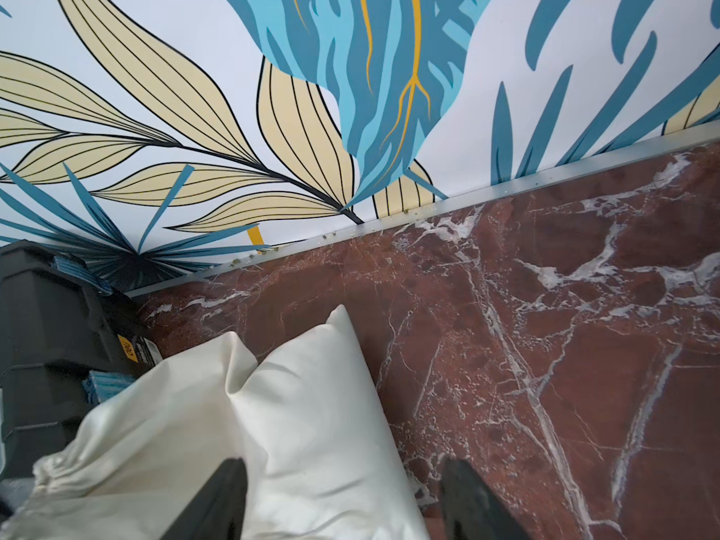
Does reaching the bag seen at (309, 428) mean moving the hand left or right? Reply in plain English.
From the hand's current position, the bag seen at (309, 428) is to the left.
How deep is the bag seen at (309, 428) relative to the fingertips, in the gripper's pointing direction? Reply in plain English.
Looking down the gripper's axis, the fingertips are behind the bag seen at (309, 428) by 11.6 cm.
